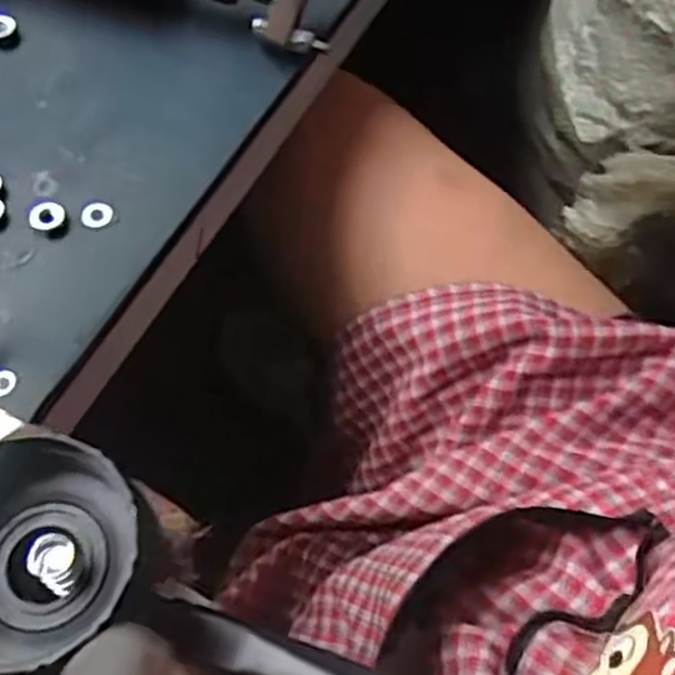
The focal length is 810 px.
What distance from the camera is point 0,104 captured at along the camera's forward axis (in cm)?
36.3

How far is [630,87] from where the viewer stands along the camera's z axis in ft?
1.476

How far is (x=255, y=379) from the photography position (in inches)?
32.51

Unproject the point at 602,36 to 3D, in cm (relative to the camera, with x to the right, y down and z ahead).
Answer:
(14.9, -17.0, 46.9)

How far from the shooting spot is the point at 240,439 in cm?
85.8

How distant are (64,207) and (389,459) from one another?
0.216m

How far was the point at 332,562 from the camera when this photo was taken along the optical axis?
432mm

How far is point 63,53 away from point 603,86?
0.296 meters

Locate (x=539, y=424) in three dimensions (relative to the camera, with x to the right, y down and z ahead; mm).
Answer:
(95, 41, 390)

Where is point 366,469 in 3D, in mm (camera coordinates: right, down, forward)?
(16, 74, 459)

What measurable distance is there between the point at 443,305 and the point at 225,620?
21.0cm

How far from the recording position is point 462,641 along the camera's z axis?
1.061 feet

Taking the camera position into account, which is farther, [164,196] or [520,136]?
[520,136]

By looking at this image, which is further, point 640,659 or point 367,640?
point 367,640

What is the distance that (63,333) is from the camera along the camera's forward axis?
316mm

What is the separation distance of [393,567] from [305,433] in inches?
20.09

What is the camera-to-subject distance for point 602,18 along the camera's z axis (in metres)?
0.467

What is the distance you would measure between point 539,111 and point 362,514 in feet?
1.019

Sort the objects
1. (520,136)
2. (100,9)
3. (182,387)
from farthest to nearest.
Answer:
(182,387)
(520,136)
(100,9)

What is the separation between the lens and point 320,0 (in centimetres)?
38.1

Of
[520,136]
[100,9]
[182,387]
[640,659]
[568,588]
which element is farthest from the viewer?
[182,387]

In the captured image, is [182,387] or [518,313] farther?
[182,387]

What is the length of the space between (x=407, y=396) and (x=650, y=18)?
228 millimetres
